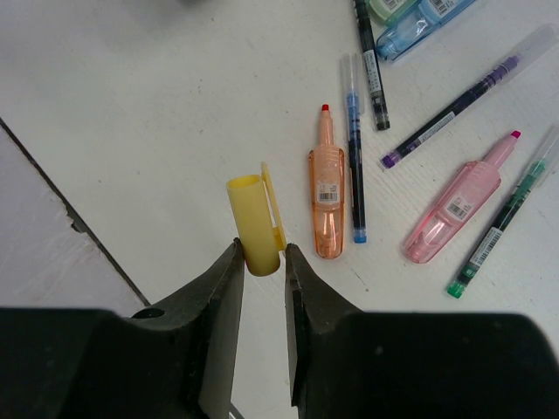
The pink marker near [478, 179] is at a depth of 239mm.
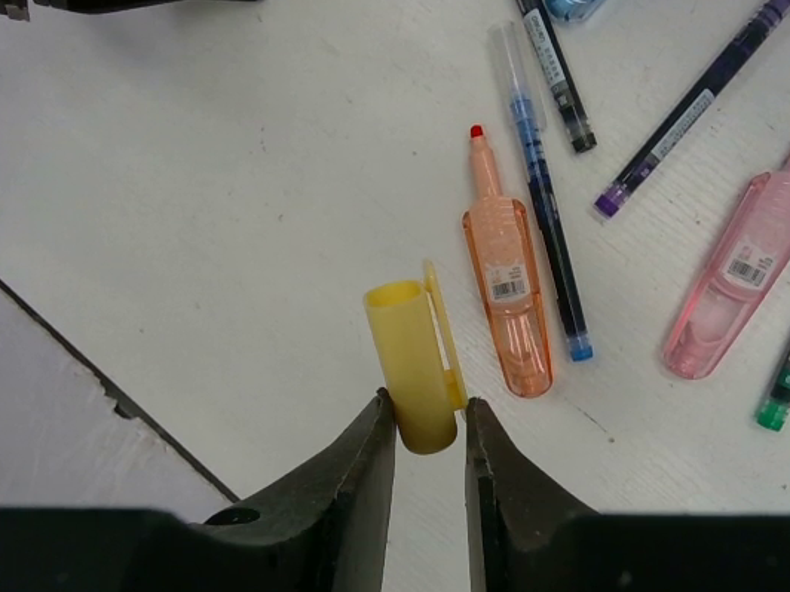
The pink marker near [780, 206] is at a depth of 215mm.
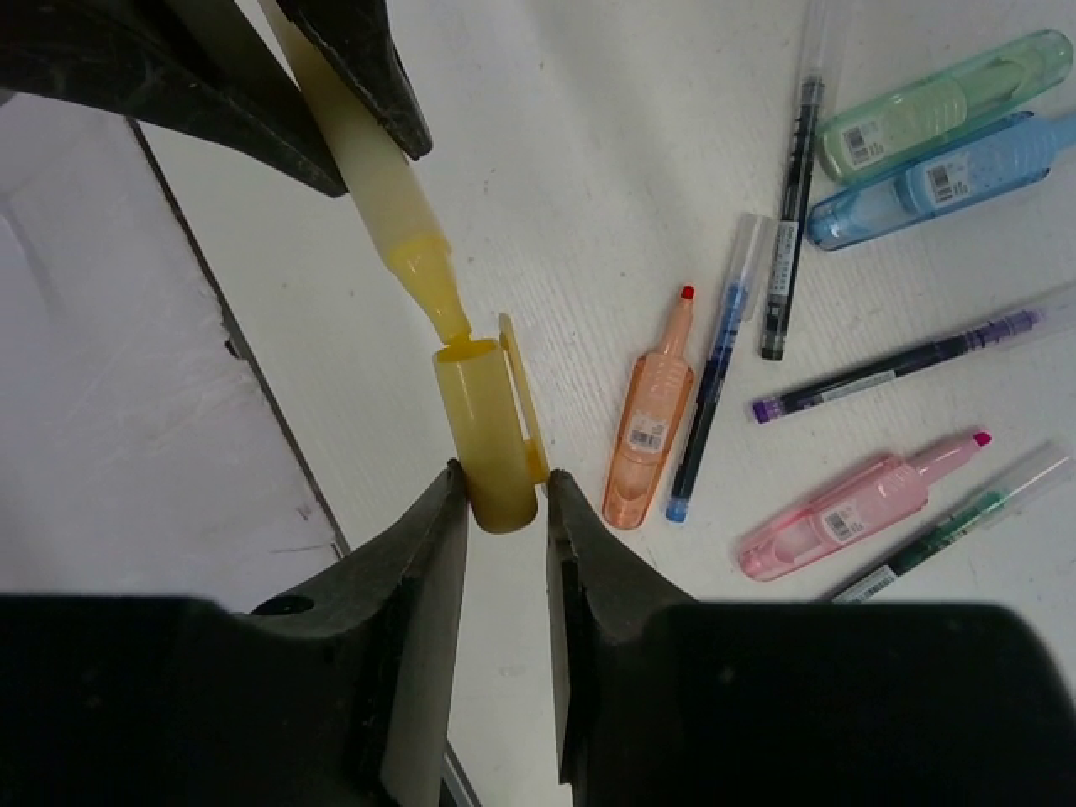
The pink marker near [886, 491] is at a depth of 279mm.
